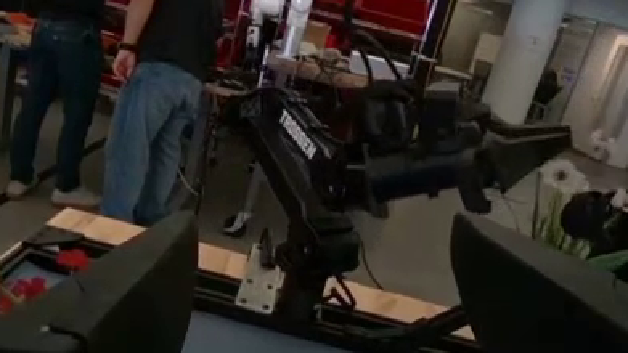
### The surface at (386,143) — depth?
about 0.58 meters

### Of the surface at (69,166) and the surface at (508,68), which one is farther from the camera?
the surface at (508,68)

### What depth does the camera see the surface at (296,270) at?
about 0.68 meters

